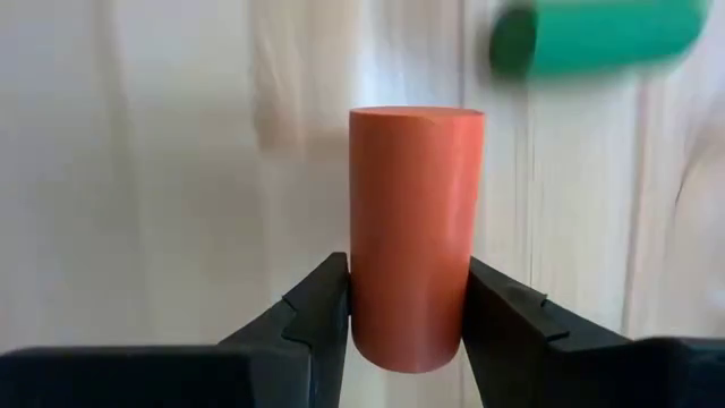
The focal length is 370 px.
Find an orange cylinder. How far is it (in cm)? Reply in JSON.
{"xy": [416, 145], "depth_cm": 7.0}
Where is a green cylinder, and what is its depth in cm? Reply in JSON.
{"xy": [555, 39], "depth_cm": 11.4}
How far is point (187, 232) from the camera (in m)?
0.131
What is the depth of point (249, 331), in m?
0.063
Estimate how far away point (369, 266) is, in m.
0.081
